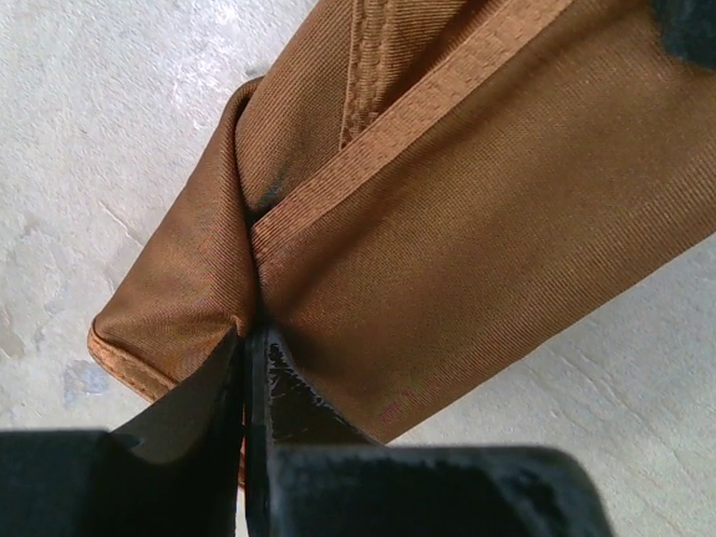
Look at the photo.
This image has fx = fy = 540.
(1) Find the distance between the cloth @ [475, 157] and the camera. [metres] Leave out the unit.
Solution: 0.105
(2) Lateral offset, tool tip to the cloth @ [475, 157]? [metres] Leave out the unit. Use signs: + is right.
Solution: 0.045
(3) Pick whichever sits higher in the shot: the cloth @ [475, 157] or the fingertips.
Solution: the cloth @ [475, 157]
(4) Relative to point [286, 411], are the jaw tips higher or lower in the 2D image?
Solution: higher
